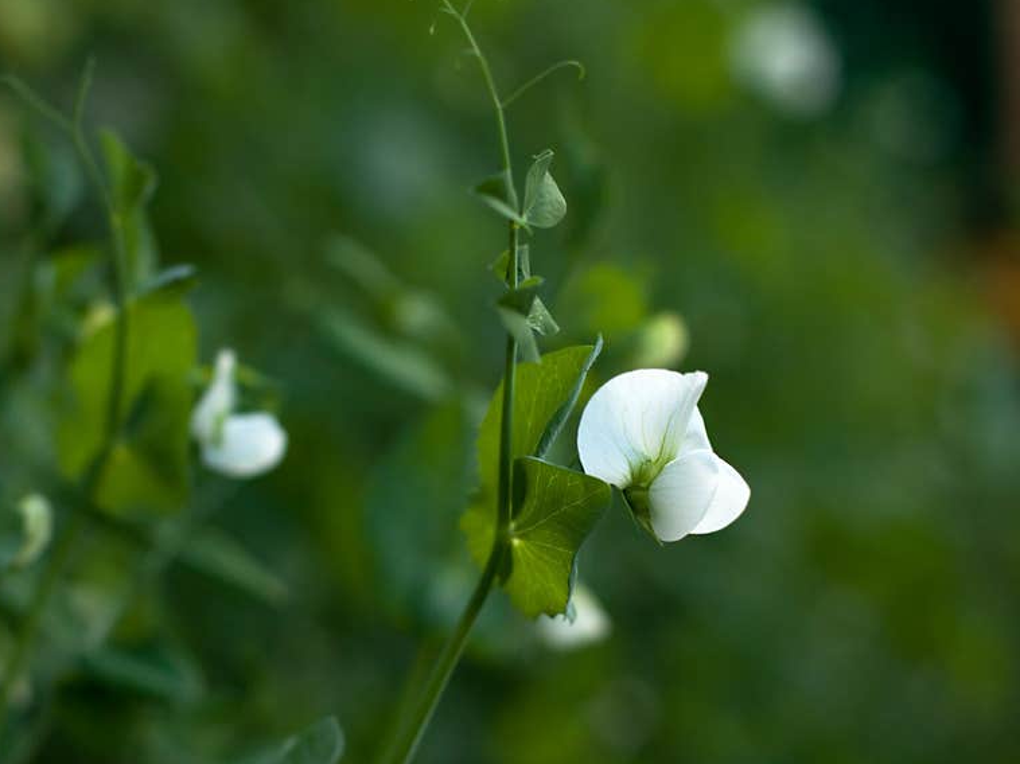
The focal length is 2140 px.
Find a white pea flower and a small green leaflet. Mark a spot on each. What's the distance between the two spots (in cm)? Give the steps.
White pea flower: pixel (660, 453), depth ≈ 36.7 cm
Small green leaflet: pixel (528, 428), depth ≈ 36.3 cm
Gap in the image plane ≈ 2.3 cm
Depth gap = 36.7 - 36.3 = 0.4 cm
Distance = √(gap in the image plane² + depth gap²) = √(2.3² + 0.4²) = 2.3 cm
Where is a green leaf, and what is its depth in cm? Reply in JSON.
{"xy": [140, 406], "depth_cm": 42.8}
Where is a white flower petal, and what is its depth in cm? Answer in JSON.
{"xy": [637, 421], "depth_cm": 36.3}
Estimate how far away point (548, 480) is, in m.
0.355
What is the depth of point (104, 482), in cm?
43.4
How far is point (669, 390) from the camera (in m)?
0.361
